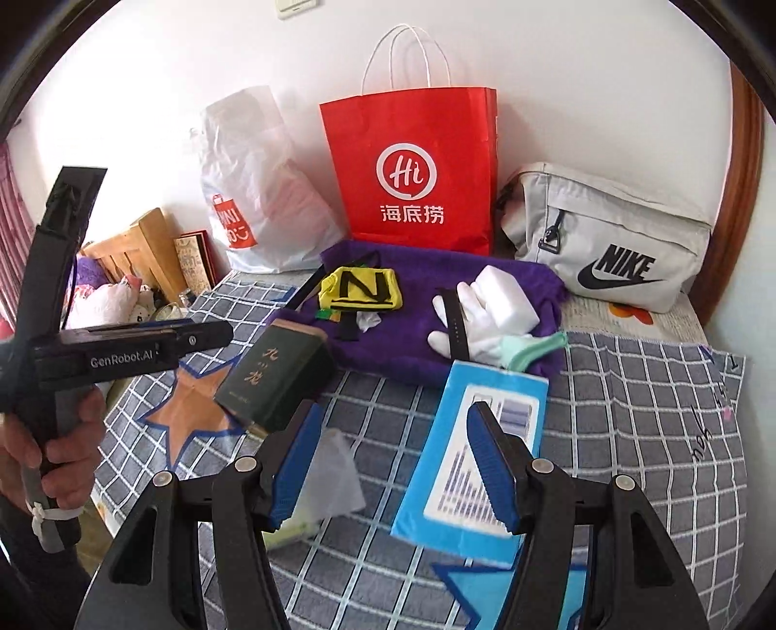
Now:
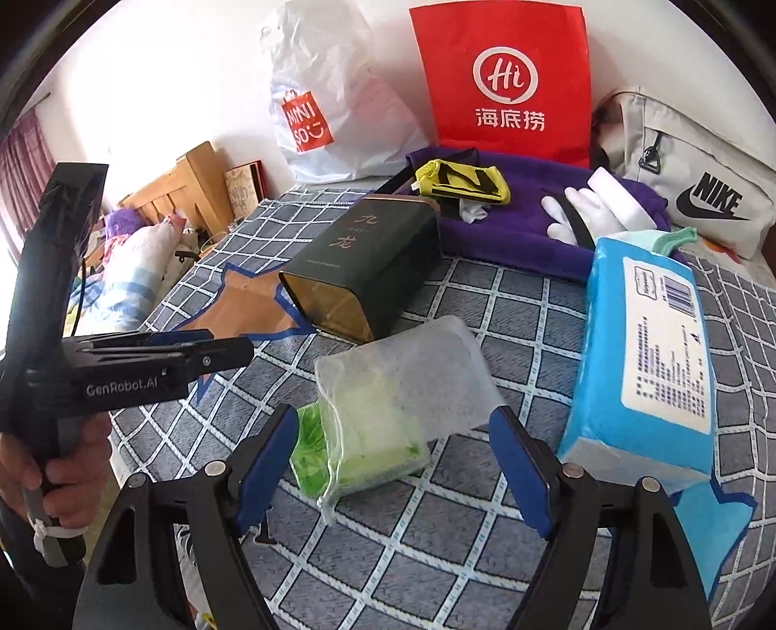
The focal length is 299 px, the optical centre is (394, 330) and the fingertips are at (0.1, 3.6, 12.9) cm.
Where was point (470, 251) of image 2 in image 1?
[357, 366]
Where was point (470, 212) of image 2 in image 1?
[366, 321]
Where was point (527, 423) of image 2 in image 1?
[385, 509]
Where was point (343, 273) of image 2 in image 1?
[251, 408]
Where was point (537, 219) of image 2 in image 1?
[425, 322]
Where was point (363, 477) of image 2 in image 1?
[275, 541]
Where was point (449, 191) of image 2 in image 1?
[346, 306]
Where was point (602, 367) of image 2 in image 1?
[416, 487]
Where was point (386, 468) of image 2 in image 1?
[289, 536]
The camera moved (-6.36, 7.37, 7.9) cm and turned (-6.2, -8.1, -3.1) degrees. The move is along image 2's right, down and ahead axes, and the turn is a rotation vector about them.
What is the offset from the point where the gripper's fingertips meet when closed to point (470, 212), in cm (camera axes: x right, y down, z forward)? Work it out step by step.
Same point in image 1: (366, 321)
Lens distortion: too large to triangulate
Depth by eye ~ 29.9 cm
Right of the camera ~ 8.3 cm
Down from the camera ~ -12.7 cm
Offset = (right, down, depth) - fingertips = (8.3, -12.7, 29.9) - (0.1, 3.6, 12.9) = (8.2, -16.3, 17.0) cm
If I closed now, would that point be between the fingertips? no
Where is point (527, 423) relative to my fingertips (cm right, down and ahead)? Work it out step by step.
Same point in image 1: (385, 509)
Lens distortion: too large to triangulate
Depth by eye ~ 16.4 cm
Right of the camera ~ 8.1 cm
Down from the camera ~ 5.7 cm
Offset = (right, down, depth) - fingertips = (8.1, 5.7, 16.4) - (0.1, 3.6, 12.9) = (8.0, 2.1, 3.5) cm
If I closed now, would that point be between the fingertips? no
